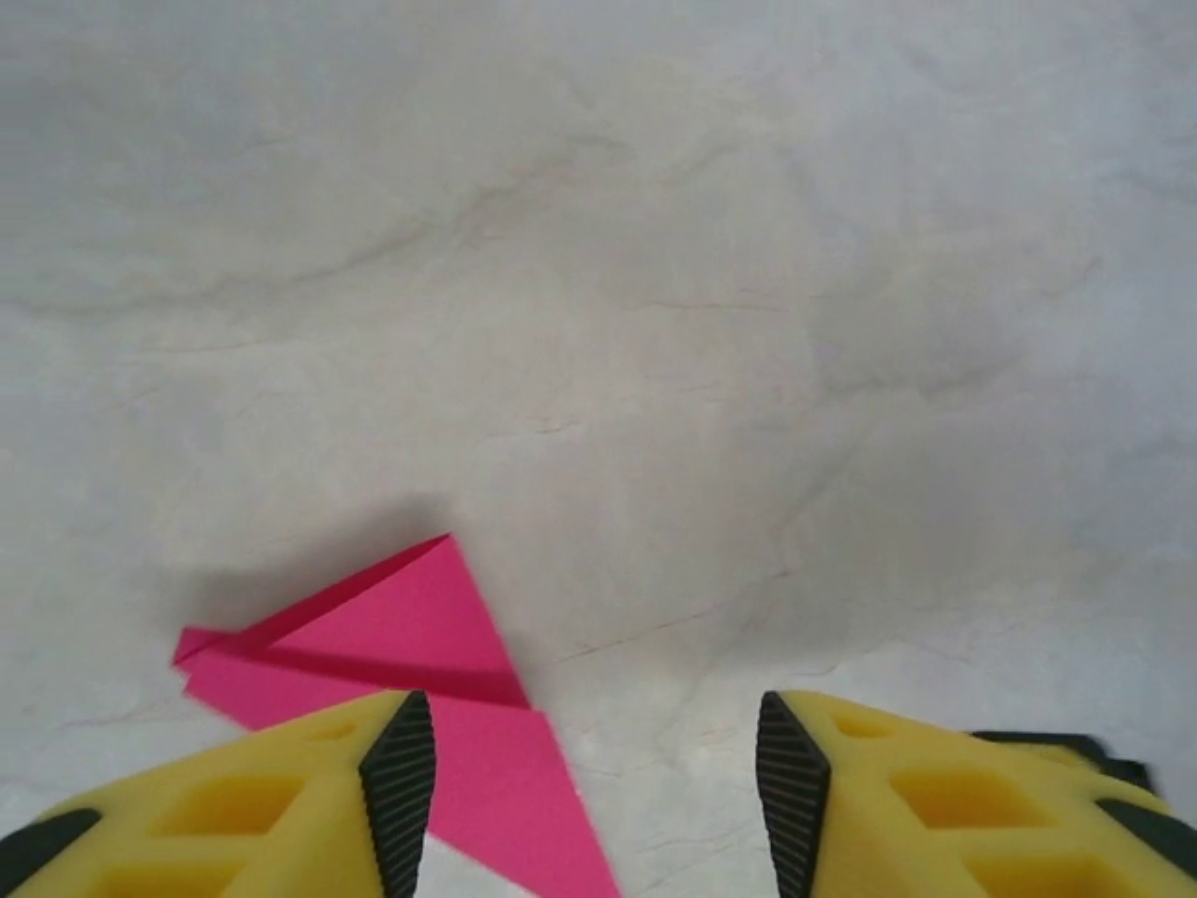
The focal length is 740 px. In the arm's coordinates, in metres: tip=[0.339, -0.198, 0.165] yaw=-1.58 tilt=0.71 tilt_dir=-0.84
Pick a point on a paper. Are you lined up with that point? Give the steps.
Paper: at (404, 625)
Going straight down, the gripper lands at: (331, 576)
Gap right in the image: about 0.017 m
Gap up in the image: about -0.015 m
Image right, in the arm's axes = (cos(yaw), sin(yaw)) = (cos(-1.58), sin(-1.58)) = (-0.009, -1.000)
Image up, in the arm's axes = (-sin(yaw), cos(yaw)) = (1.000, -0.009)
Move = gap right * image right + gap up * image up = 0.017 * (-0.009, -1.000) + (-0.015) * (1.000, -0.009) = (-0.015, -0.017) m
Target = tip + move = (0.339, -0.198) + (-0.015, -0.017) = (0.324, -0.215) m
Distance to move = sqrt((-0.015)^2 + (-0.017)^2) = 0.023 m
Lined up (within 0.02 m)? 0.023 >= 0.02, so no
